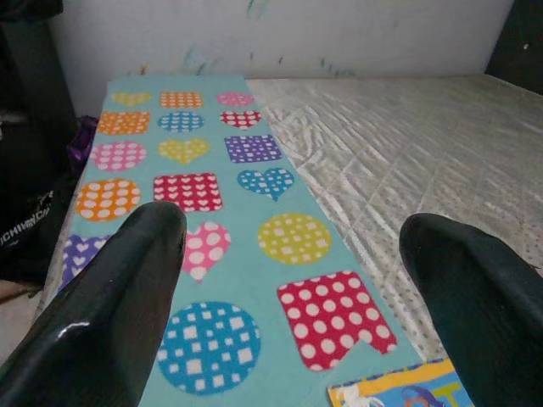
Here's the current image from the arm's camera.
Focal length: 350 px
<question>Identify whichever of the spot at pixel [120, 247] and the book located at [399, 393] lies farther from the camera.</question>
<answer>book located at [399, 393]</answer>
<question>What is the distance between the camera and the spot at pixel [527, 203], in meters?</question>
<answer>0.761</answer>
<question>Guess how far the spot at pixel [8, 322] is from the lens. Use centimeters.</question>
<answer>86.2</answer>
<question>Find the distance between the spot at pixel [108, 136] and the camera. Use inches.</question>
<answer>33.5</answer>
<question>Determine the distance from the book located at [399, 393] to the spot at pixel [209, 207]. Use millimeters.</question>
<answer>440</answer>
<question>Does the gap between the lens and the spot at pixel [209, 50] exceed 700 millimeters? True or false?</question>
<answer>True</answer>
